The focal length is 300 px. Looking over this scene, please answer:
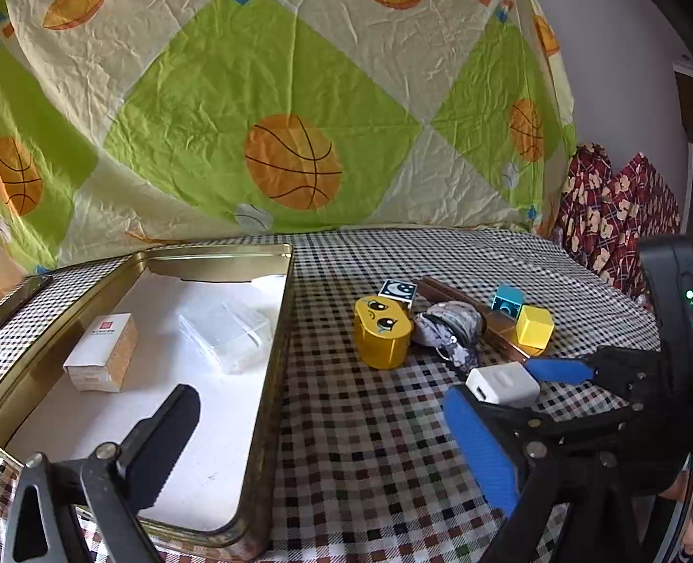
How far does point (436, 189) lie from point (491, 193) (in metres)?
0.153

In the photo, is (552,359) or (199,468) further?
(552,359)

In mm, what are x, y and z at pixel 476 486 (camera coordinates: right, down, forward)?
(77, 113, 128)

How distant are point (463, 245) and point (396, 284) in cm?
28.3

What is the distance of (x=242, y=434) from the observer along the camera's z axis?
0.150 m

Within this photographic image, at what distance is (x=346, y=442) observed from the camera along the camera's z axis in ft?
0.515

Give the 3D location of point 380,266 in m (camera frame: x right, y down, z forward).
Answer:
(0.047, -0.021, 0.405)

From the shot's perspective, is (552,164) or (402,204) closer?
(402,204)

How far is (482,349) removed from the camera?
244 millimetres

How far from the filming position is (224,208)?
0.439 meters

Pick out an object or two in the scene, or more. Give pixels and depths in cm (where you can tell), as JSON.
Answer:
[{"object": "gold tin tray", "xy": [276, 359]}, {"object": "charger", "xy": [504, 384], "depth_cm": 17.6}, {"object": "small white-and-tan box", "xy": [102, 352], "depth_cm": 15.7}, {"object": "clear plastic case", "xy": [227, 335]}]

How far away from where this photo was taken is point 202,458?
12.9cm

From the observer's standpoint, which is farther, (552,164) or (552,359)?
(552,164)

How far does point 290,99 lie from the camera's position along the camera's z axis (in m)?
0.383

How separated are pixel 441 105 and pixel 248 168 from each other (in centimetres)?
36.6

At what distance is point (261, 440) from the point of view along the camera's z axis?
0.112 m

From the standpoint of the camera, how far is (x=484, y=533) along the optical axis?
0.325ft

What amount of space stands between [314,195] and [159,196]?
253 mm
